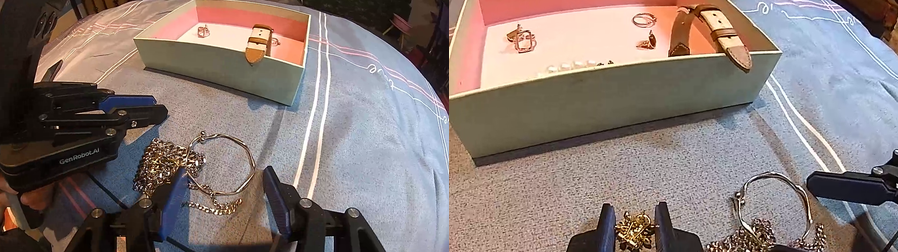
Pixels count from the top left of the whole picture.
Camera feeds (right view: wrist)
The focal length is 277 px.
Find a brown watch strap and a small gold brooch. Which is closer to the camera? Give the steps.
Brown watch strap: pixel (719, 28), depth ≈ 14.4 cm
Small gold brooch: pixel (633, 232), depth ≈ 12.4 cm
Depths: 12.4 < 14.4
Closer: small gold brooch
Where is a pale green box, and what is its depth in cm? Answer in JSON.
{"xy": [590, 94], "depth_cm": 13.3}
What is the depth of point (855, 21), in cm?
36.2
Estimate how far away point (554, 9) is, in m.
0.231
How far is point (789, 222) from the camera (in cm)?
13.6
